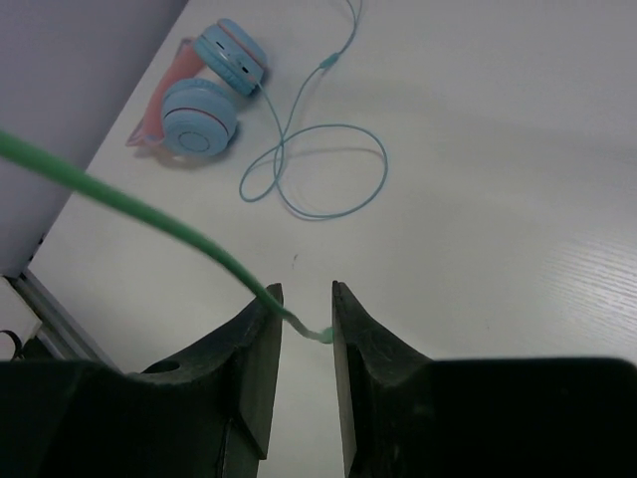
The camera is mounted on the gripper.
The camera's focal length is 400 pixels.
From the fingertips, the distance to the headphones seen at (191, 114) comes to 309 mm.
